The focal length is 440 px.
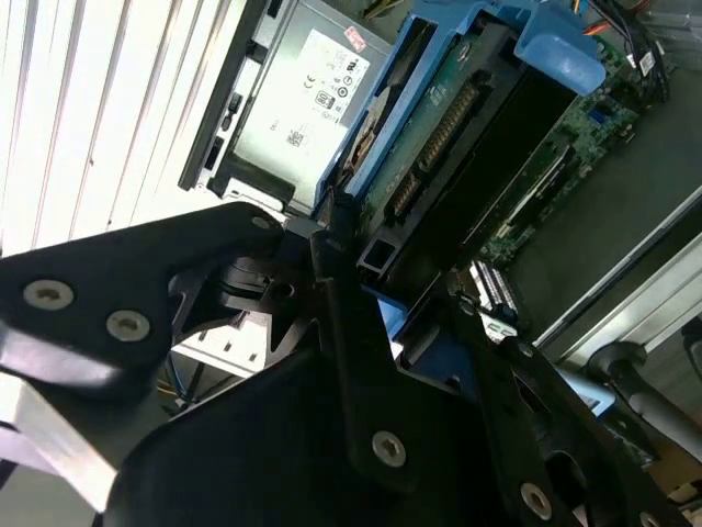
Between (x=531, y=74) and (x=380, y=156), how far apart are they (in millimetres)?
55

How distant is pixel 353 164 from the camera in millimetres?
177

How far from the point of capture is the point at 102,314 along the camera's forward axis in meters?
0.07

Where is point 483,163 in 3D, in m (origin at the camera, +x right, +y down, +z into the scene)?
(0.033, -0.024, 0.108)

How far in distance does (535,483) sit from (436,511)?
0.02 metres

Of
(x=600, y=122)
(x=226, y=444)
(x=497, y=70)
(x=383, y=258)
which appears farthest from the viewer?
(x=600, y=122)

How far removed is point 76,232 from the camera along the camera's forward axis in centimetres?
54.4

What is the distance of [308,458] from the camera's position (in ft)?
0.21

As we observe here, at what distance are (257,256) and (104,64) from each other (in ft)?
1.46

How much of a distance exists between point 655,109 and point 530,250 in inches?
7.12

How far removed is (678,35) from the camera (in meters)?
0.33

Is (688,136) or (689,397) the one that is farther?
(689,397)

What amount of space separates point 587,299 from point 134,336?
1.251 feet

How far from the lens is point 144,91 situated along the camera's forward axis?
45.0 centimetres

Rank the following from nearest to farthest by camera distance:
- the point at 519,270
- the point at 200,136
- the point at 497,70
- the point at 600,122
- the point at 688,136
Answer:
the point at 497,70
the point at 200,136
the point at 688,136
the point at 600,122
the point at 519,270

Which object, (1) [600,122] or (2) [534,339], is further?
(1) [600,122]

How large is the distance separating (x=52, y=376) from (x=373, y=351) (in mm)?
51

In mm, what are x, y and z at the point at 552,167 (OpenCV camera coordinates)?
(184, -85, 391)

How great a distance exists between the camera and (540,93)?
0.325ft

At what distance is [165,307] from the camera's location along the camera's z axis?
0.07 metres

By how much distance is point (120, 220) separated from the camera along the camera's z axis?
53.4cm

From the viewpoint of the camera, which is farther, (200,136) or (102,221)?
(102,221)

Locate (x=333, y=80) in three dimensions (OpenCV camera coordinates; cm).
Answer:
(-1.0, -12.0, 28.9)
